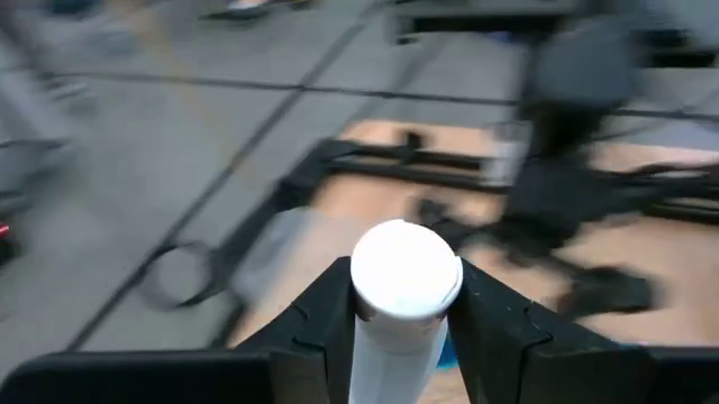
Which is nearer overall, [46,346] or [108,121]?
[46,346]

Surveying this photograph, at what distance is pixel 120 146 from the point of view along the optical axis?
96.75 inches

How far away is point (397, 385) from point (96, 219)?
2362mm

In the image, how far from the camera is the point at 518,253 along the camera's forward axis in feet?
0.891

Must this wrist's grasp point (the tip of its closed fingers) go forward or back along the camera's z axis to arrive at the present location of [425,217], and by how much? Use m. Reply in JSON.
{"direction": "forward", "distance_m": 0.172}

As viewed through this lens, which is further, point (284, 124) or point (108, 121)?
point (108, 121)

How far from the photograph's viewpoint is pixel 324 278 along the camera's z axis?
89mm

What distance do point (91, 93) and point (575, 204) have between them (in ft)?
12.937

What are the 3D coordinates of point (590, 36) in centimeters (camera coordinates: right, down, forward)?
(14.3, -10.6, 22.7)

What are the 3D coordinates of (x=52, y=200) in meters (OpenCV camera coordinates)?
(-1.833, -0.030, 2.126)

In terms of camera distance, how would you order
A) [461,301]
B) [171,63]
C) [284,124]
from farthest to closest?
[171,63]
[284,124]
[461,301]

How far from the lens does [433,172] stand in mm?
631

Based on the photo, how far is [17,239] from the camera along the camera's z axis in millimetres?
1920

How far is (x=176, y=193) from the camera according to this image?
2.024m

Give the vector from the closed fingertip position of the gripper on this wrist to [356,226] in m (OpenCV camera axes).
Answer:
(-0.019, 0.013, 0.453)

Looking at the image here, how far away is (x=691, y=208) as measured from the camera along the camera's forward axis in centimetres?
51.0

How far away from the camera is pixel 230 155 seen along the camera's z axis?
2213 mm

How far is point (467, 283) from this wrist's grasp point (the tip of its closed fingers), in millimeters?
28

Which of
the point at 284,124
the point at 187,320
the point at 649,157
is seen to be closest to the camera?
the point at 649,157

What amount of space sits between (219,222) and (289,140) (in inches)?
27.36

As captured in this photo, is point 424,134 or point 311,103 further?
point 311,103

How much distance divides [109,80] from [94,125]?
84.1cm

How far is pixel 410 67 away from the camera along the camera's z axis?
268.5 centimetres

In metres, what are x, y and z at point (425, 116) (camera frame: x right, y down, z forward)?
(0.378, -0.540, 2.200)

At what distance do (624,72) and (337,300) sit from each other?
0.232 m

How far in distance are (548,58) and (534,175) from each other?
0.246 feet

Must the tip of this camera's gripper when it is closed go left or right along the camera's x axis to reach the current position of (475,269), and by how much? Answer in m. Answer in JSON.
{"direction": "right", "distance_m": 0.019}
